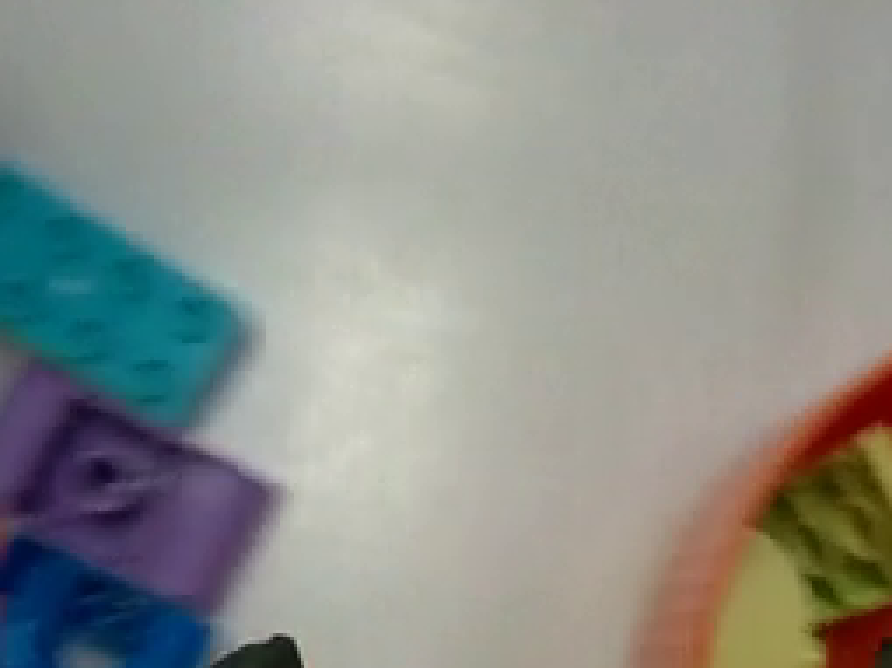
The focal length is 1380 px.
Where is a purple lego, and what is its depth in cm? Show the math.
Location: (113, 491)
Endpoints: (81, 557), (149, 427)
Apparent size = √((149 − 81)² + (557 − 427)²) = 147 px
True size ≈ 3.1 cm
Distance = focal length × true size ÷ apparent size = 1380 × 3.1 ÷ 147 = 29.1 cm
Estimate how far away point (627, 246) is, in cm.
33.1
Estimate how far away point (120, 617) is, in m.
0.289
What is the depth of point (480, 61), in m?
0.329
